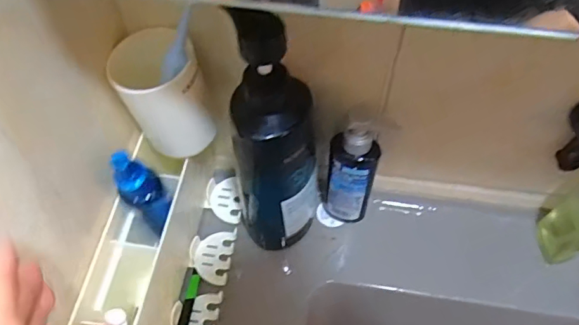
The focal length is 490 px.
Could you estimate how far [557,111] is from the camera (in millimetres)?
417

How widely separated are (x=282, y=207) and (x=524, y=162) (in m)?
0.236

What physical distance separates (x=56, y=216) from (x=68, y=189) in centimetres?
2.2

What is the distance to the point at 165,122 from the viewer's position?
38.7cm

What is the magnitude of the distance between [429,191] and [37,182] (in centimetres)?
38.4

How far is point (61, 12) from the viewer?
306 mm

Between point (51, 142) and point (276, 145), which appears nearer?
point (51, 142)

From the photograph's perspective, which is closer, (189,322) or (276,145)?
(276,145)

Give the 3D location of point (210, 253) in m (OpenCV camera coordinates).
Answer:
(-0.081, 0.095, 0.493)

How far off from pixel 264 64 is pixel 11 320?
21.4 cm

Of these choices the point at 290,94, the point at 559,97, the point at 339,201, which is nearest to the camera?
the point at 290,94

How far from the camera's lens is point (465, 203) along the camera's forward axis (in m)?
0.535

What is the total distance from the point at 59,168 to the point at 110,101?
0.251ft

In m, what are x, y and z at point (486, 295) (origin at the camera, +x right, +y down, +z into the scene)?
(0.220, 0.150, 0.536)

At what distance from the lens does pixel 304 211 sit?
18.43 inches

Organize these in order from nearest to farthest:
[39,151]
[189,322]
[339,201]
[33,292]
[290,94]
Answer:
[33,292], [39,151], [290,94], [189,322], [339,201]

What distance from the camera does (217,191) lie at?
53.2cm

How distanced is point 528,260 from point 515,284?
0.097 feet

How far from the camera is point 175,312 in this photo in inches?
17.61

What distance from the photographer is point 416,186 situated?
53.0 centimetres

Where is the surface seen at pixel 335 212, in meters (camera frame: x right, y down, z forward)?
(0.049, 0.055, 0.516)

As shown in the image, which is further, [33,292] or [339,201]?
[339,201]

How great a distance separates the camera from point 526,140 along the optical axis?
45.3cm
